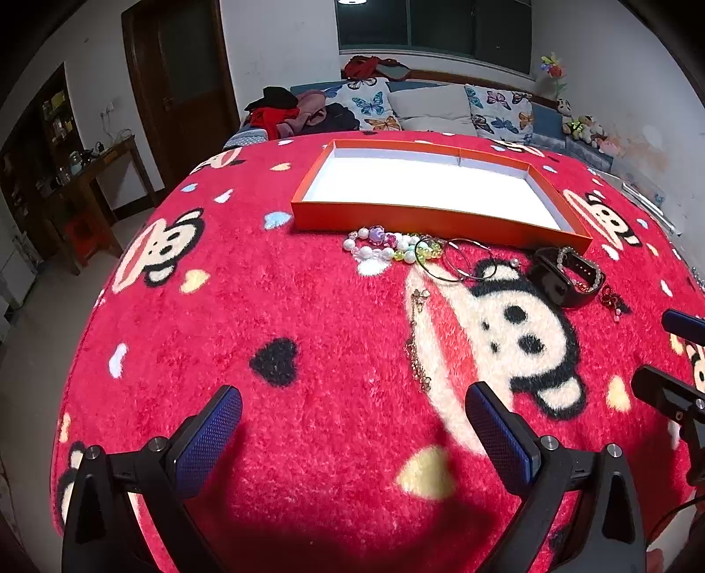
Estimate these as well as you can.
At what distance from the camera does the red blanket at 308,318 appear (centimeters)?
The estimated depth of the red blanket at 308,318 from the camera is 18.1 centimeters.
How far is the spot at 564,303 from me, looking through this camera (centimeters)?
The picture puts the spot at 564,303 at a depth of 16.5 centimeters.
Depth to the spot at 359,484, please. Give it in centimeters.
The picture puts the spot at 359,484 at a depth of 11.4 centimeters.
